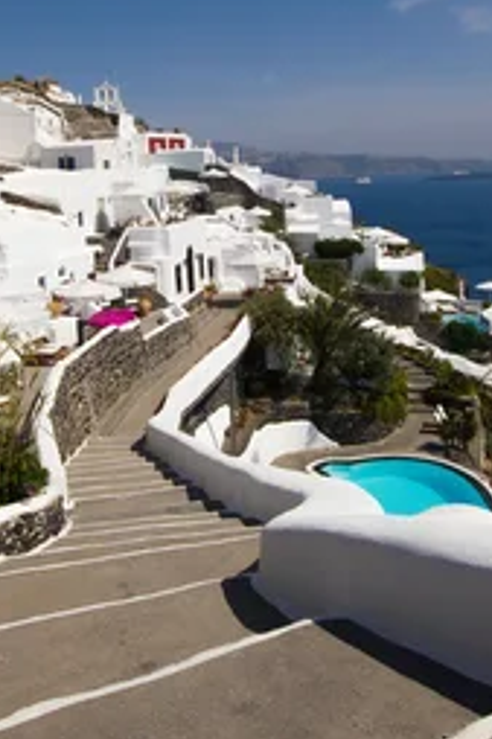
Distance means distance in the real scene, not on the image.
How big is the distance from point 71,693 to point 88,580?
243 cm

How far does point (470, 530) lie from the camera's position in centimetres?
464

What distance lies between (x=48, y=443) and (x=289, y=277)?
19.1 meters

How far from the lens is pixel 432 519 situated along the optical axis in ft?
16.4

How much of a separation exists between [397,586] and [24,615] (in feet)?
9.99

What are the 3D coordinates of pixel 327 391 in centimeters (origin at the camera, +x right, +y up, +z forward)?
(196, -43, 2086)

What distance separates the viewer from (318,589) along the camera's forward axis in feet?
18.4

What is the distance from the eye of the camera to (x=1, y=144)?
42.2 m

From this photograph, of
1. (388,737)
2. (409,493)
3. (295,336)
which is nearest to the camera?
(388,737)

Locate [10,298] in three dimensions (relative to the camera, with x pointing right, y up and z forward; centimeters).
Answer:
(-507, 156, 1746)

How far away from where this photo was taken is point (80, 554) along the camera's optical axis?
816 cm

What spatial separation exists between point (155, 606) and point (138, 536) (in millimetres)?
2678

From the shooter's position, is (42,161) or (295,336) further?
(42,161)

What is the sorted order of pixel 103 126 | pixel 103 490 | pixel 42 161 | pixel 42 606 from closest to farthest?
pixel 42 606 → pixel 103 490 → pixel 42 161 → pixel 103 126

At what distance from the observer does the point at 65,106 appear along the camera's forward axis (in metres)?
58.8

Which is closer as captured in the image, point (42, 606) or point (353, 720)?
point (353, 720)

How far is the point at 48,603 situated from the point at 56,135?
43.1 m

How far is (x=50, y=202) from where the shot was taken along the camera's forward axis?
30724 mm

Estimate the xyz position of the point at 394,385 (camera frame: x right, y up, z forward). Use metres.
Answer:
(3.72, -0.29, 21.59)

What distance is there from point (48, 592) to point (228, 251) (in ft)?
74.1

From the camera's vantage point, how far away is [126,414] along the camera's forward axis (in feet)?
52.0

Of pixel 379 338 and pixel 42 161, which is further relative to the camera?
pixel 42 161

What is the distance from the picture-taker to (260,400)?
21190 mm
